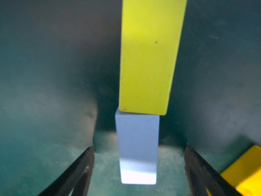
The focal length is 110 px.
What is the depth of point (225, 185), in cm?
5.9
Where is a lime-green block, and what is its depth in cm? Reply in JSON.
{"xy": [147, 59], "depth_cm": 5.8}
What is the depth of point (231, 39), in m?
0.068
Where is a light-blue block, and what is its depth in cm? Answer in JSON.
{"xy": [138, 149], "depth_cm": 7.8}
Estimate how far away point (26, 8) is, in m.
0.066
